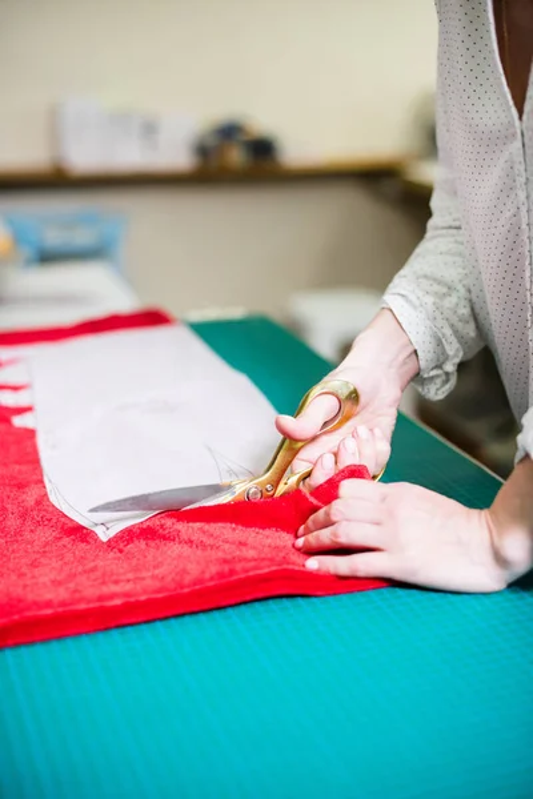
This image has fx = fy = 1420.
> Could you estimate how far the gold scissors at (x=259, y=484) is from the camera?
112.1 cm.
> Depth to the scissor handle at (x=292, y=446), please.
The scissor handle at (x=292, y=446) sits about 112.3 cm away.
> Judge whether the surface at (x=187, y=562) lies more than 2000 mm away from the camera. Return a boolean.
False
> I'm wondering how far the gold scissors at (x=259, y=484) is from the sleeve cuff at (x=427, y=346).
Around 21.8 cm.
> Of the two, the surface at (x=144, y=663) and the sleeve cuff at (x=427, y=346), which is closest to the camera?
Should be the surface at (x=144, y=663).
